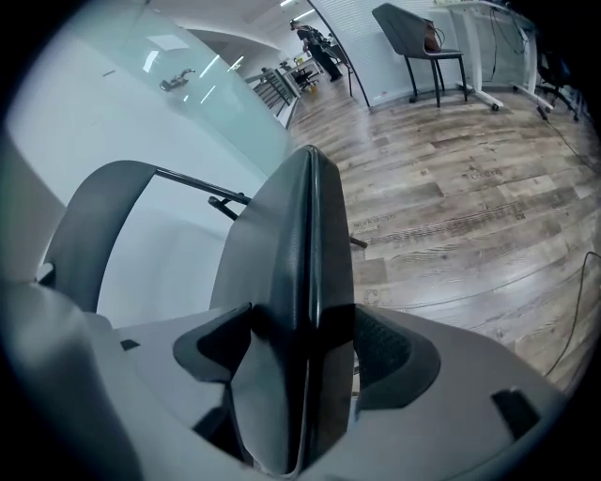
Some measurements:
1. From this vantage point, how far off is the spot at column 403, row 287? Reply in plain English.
The depth of the spot at column 403, row 287 is 0.429 meters.
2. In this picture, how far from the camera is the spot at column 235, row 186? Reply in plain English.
From the lens, the spot at column 235, row 186 is about 0.777 meters away.
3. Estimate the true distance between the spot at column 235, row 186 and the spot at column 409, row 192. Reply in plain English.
The real-world distance between the spot at column 235, row 186 and the spot at column 409, row 192 is approximately 0.930 meters.
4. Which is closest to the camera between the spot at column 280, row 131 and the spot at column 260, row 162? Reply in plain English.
Looking at the spot at column 280, row 131 and the spot at column 260, row 162, the camera sits closer to the spot at column 260, row 162.
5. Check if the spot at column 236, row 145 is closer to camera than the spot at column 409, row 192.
no
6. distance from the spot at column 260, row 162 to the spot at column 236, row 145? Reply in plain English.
From the spot at column 260, row 162 to the spot at column 236, row 145 it is 0.191 meters.
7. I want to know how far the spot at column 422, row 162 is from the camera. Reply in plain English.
Seen from the camera, the spot at column 422, row 162 lies at a depth of 0.547 meters.
